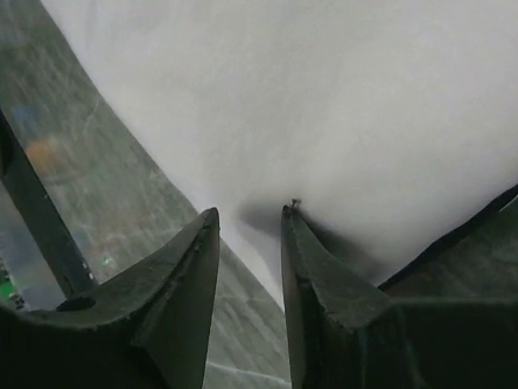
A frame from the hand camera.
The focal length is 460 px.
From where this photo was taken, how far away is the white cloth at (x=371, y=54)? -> Approximately 10.9 cm
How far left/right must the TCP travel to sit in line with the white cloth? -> Right by 3.0 cm
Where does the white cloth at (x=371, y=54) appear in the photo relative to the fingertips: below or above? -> Above
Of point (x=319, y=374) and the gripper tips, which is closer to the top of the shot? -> The gripper tips
